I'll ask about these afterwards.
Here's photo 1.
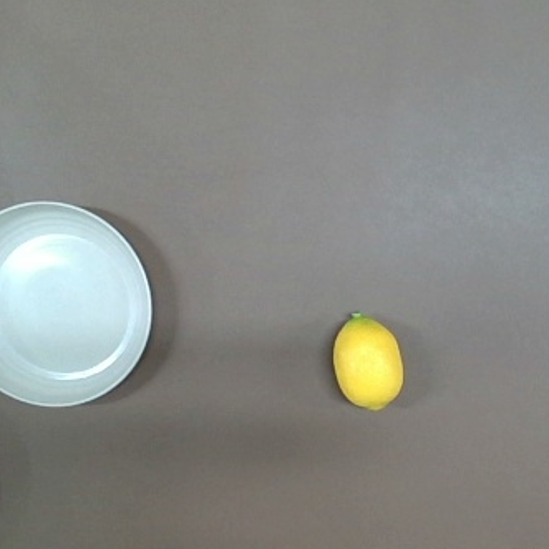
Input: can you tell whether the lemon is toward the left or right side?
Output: right
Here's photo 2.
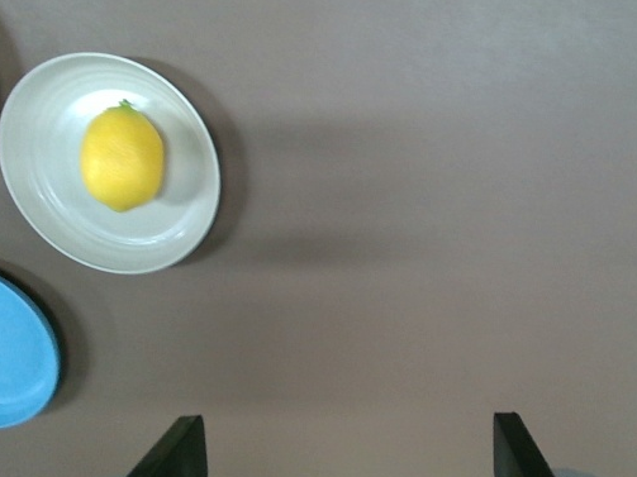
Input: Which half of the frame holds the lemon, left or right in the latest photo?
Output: left
